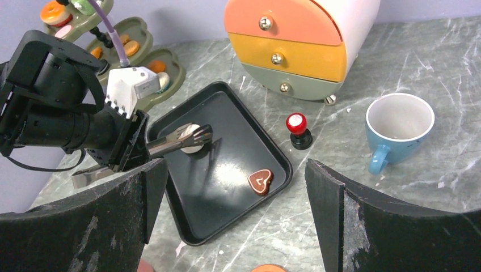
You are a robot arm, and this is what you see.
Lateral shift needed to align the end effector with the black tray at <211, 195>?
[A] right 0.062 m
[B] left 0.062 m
[B] left 0.062 m
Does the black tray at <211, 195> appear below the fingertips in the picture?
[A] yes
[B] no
[A] yes
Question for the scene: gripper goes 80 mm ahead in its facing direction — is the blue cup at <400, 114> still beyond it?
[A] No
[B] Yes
[B] Yes
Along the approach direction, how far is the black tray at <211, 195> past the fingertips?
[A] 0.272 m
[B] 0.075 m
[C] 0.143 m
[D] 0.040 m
[C] 0.143 m
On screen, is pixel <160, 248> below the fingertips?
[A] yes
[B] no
[A] yes
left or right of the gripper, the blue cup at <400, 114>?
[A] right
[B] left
[A] right
